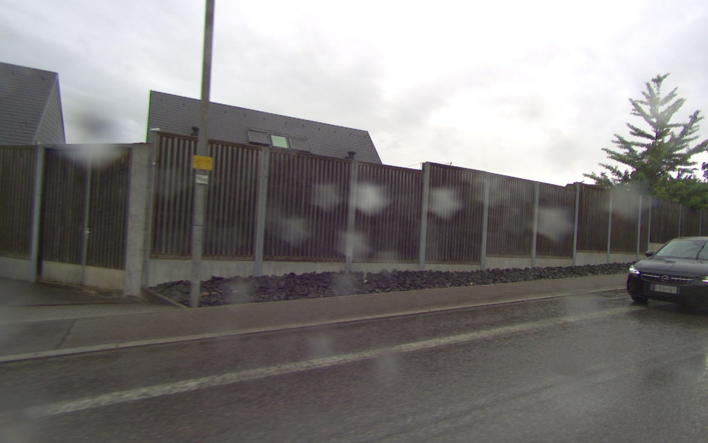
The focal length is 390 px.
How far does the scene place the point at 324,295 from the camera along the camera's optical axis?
7542mm

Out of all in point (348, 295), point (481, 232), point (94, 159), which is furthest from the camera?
point (481, 232)

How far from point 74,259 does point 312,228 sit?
17.0ft

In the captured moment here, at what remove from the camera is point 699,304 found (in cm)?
785

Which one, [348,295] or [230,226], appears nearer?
[348,295]

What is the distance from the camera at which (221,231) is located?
8.59 metres

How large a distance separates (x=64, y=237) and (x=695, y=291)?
1328 cm

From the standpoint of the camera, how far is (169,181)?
808cm

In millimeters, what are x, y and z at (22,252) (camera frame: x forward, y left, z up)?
(8890, 7487, -678)

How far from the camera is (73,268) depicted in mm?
8473

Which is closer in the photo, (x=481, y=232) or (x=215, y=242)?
(x=215, y=242)

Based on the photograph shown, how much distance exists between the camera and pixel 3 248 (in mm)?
9071

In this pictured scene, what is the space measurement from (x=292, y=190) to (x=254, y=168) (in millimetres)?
996

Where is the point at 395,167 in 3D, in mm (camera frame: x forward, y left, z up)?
(10618, -1123, 1407)

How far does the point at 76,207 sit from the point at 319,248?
17.7 ft

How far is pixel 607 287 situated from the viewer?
33.3 feet

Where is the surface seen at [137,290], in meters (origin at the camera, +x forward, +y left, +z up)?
(7.85, 4.32, -1.32)

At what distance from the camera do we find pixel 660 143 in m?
21.7

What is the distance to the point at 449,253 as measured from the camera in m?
11.5

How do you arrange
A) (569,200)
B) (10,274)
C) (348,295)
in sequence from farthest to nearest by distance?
(569,200), (10,274), (348,295)

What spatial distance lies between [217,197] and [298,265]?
2.38 meters

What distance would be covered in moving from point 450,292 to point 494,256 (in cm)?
470

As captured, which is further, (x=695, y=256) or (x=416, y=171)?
(x=416, y=171)
